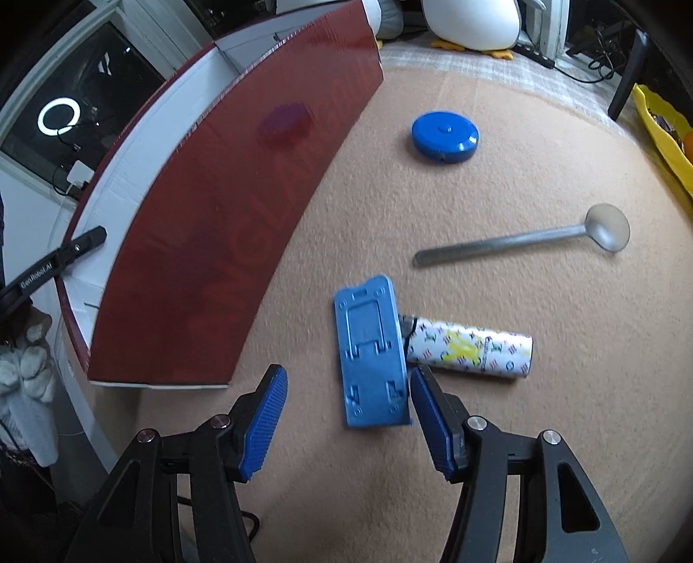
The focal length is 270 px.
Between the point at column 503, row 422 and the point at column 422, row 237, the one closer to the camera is the point at column 503, row 422.
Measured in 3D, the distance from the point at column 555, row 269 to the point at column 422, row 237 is 87mm.
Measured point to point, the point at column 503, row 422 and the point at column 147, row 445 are 159mm apart.
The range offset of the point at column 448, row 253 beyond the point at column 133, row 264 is 65mm.
